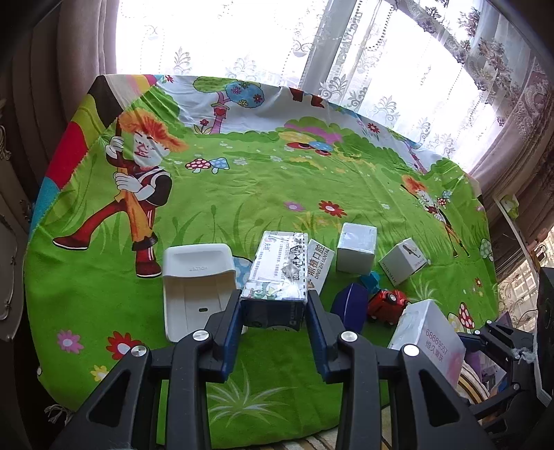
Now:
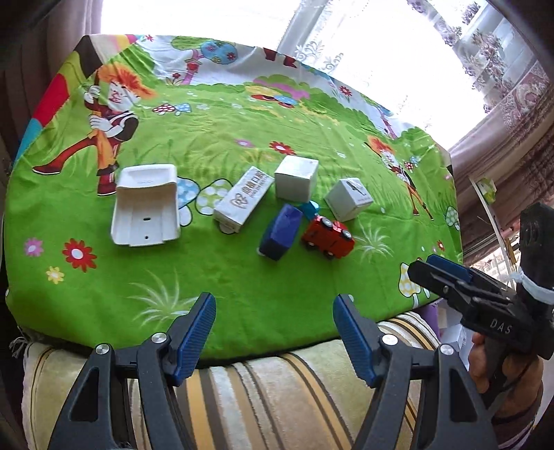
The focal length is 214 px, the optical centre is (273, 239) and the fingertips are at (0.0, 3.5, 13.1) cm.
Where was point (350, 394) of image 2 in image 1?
out of view
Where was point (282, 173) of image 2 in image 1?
[346, 248]
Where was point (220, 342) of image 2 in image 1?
[295, 427]
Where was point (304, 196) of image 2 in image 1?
[367, 270]
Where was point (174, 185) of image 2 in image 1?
[233, 272]
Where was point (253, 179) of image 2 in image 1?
[315, 256]
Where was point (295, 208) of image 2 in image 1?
[359, 285]
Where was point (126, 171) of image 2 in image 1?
[172, 254]
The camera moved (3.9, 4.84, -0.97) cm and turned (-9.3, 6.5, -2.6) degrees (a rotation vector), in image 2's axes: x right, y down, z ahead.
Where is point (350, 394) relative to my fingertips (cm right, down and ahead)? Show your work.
Match in image 1: out of view, so can't triangulate
Depth ≈ 12.5 cm
Right of the camera ≈ 6.0 cm
Down from the camera ≈ 12.0 cm
From the fingertips = (right, down, depth) - fingertips = (6.0, 12.0, 12.5) - (0.0, 3.5, 13.1) = (6.0, 8.5, -0.6) cm
Is that point where the fingertips would close? no
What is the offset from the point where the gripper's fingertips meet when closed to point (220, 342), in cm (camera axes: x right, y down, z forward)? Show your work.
Match in image 1: (295, 427)
Lens distortion: too large to triangulate
Depth ≈ 15.8 cm
Right of the camera ≈ -4.3 cm
Down from the camera ≈ 8.5 cm
From the fingertips = (right, down, depth) - fingertips = (-4.3, 8.5, 15.8) - (0.0, 3.5, 13.1) = (-4.3, 5.0, 2.7) cm
Is that point where the fingertips would close? no
